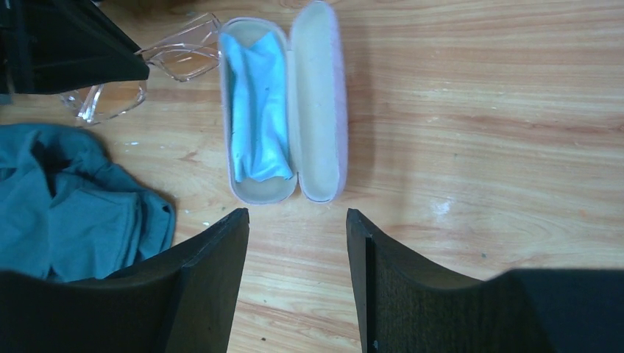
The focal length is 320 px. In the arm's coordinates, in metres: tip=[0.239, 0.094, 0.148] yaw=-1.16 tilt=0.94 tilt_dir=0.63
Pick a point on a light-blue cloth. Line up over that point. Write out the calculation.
Light-blue cloth: pixel (258, 148)
Spot straight below the gripper: (347, 203)
Gap right in the picture ≈ -0.071 m
Gap up in the picture ≈ 0.047 m
Picture right, in the arm's axes = (cos(yaw), sin(yaw)) = (cos(-1.16), sin(-1.16)) = (0.399, -0.917)
Picture up, in the arm's axes = (-sin(yaw), cos(yaw)) = (0.917, 0.399)
Move = gap right × picture right + gap up × picture up = -0.071 × (0.399, -0.917) + 0.047 × (0.917, 0.399) = (0.015, 0.084) m
Goal = tip + move = (0.239, 0.094) + (0.015, 0.084) = (0.254, 0.178) m
Length of the move = √(0.015² + 0.084²) = 0.085 m
Lined up before moving (within 0.02 m)? 0.085 ≥ 0.02, so no
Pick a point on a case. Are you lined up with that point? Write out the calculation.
Case: pixel (313, 45)
Spot straight below the gripper: (347, 203)
Gap right in the picture ≈ -0.022 m
Gap up in the picture ≈ 0.130 m
Picture right, in the arm's axes = (cos(yaw), sin(yaw)) = (cos(-1.16), sin(-1.16)) = (0.399, -0.917)
Picture up, in the arm's axes = (-sin(yaw), cos(yaw)) = (0.917, 0.399)
Move = gap right × picture right + gap up × picture up = -0.022 × (0.399, -0.917) + 0.130 × (0.917, 0.399) = (0.110, 0.072) m
Goal = tip + move = (0.239, 0.094) + (0.110, 0.072) = (0.349, 0.166) m
Length of the move = √(0.110² + 0.072²) = 0.131 m
Lined up (within 0.02 m)? 0.131 ≥ 0.02, so no
